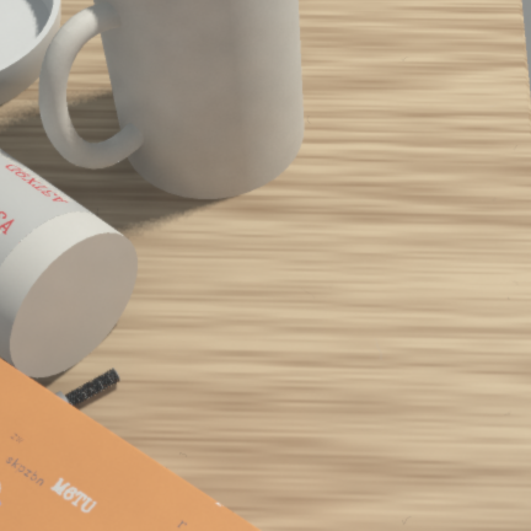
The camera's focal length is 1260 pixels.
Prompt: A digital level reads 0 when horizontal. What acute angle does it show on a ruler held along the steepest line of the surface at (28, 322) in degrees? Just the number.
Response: 90

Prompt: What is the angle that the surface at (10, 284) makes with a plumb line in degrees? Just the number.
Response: 55

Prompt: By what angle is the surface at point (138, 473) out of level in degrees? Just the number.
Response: 0

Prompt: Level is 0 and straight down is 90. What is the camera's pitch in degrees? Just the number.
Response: 52

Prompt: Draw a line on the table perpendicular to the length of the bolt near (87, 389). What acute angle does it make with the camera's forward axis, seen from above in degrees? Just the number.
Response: 32

